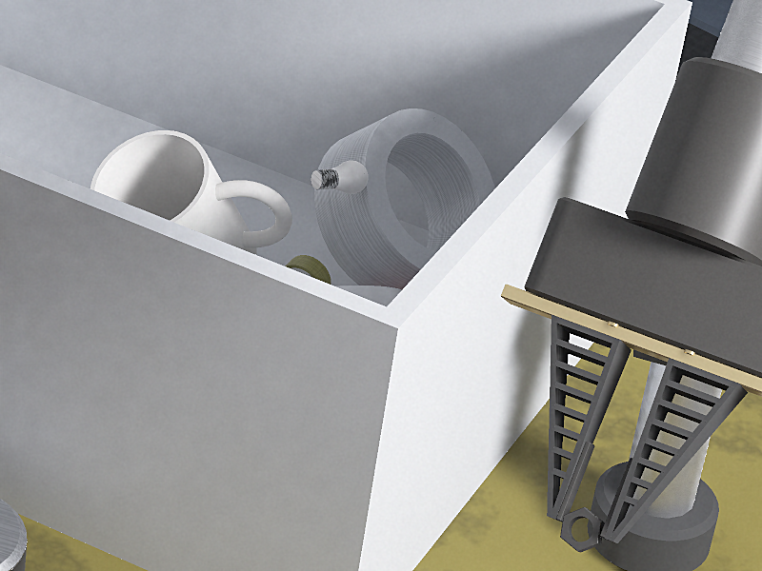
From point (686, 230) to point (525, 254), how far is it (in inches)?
16.53

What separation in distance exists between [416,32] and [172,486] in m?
0.40

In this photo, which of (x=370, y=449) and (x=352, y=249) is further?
(x=352, y=249)

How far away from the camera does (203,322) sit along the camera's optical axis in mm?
1515

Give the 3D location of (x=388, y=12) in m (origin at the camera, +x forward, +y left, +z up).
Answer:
(1.850, -0.004, 0.170)

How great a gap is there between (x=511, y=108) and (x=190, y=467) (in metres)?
0.39

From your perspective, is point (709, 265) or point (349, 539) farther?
point (349, 539)

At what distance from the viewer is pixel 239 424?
153.8 centimetres

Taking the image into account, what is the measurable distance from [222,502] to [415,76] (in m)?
0.40

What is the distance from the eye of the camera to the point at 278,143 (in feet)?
6.36

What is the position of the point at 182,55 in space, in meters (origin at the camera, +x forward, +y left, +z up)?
(1.941, 0.130, 0.151)

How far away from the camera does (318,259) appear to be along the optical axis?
1.88 meters

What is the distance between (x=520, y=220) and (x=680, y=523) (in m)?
0.20

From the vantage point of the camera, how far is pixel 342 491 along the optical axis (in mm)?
1528

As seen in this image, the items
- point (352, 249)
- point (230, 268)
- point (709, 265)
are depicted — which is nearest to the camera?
point (709, 265)

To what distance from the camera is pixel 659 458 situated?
5.372 feet

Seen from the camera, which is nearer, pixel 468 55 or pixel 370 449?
pixel 370 449

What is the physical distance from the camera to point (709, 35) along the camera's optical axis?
349.3 cm

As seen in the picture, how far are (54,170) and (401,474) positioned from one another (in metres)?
0.46

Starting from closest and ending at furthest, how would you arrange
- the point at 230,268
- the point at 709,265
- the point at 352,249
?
the point at 709,265 < the point at 230,268 < the point at 352,249

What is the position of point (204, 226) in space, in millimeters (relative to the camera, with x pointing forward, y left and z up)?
(1748, 104, 35)

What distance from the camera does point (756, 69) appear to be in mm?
1220

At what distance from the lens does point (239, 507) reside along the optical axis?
1567mm
